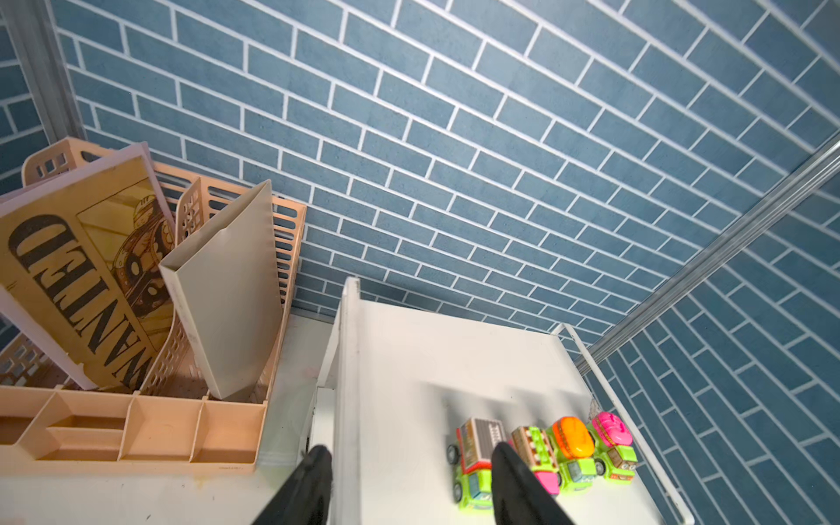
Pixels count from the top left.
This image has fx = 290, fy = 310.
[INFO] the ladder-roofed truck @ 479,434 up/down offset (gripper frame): down: 9.8 cm
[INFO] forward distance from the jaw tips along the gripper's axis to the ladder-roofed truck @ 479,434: 7.9 cm
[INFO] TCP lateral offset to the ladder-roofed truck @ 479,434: right: 4.9 cm
